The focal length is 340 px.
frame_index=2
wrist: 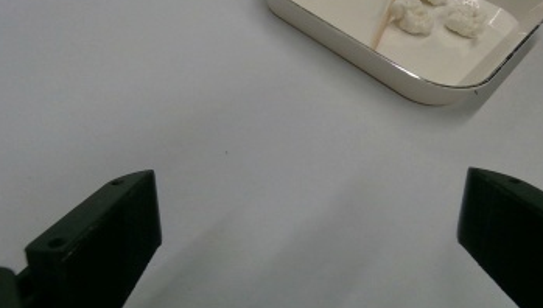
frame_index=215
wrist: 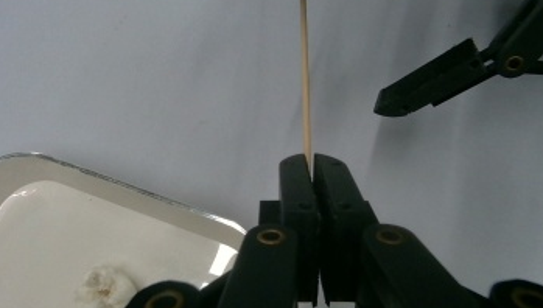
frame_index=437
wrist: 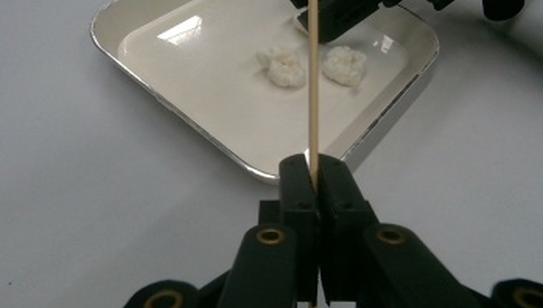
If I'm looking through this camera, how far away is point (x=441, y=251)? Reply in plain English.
The depth of point (x=441, y=251) is 5.6 inches.
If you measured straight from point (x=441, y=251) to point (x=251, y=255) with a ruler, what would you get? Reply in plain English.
Measured point to point, point (x=441, y=251) and point (x=251, y=255) are 4.5 inches apart.
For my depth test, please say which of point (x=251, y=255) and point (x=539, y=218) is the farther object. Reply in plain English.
Of point (x=251, y=255) and point (x=539, y=218), the more distant from the viewpoint is point (x=539, y=218).
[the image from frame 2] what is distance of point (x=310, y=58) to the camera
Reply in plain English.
Measured from the camera, point (x=310, y=58) is 7.6 inches away.
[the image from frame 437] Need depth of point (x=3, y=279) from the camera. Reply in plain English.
The range from the camera to point (x=3, y=279) is 4.7 inches.
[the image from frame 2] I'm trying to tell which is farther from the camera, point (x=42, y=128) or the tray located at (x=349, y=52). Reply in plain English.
Ranking point (x=42, y=128) and the tray located at (x=349, y=52) by depth, the farther comes out as the tray located at (x=349, y=52).
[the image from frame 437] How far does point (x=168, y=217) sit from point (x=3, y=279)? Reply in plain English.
The real-world distance between point (x=3, y=279) and point (x=168, y=217) is approximately 2.4 inches.
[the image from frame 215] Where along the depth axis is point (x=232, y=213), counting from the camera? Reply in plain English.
Along the camera's viewing axis, point (x=232, y=213) is 6.2 inches out.
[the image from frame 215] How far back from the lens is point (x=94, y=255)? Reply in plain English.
Measured from the camera, point (x=94, y=255) is 6.0 inches away.
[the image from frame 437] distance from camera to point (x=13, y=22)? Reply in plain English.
The range from the camera to point (x=13, y=22) is 7.7 inches.
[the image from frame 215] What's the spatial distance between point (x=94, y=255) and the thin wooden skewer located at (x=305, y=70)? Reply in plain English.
Point (x=94, y=255) and the thin wooden skewer located at (x=305, y=70) are 5.4 inches apart.
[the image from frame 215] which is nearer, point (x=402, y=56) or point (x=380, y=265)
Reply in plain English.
Comparing how far point (x=402, y=56) and point (x=380, y=265) are from the camera, the nearer is point (x=380, y=265).
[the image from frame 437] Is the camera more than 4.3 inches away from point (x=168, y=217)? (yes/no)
yes
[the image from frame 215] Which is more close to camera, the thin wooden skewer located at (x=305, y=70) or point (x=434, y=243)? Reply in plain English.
For the thin wooden skewer located at (x=305, y=70) versus point (x=434, y=243), closer to the camera is point (x=434, y=243).
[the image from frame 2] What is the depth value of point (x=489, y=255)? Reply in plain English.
Point (x=489, y=255) is at a depth of 3.2 inches.
